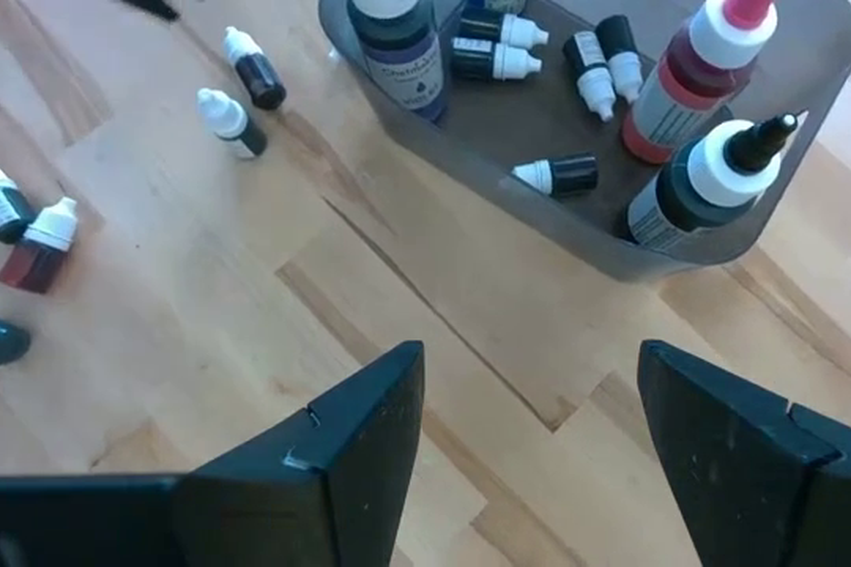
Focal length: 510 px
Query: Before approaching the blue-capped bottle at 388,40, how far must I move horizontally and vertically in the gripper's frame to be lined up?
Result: The gripper should go 0.054 m left and 0.075 m up.
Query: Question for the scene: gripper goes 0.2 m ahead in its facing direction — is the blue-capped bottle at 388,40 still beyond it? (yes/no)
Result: No
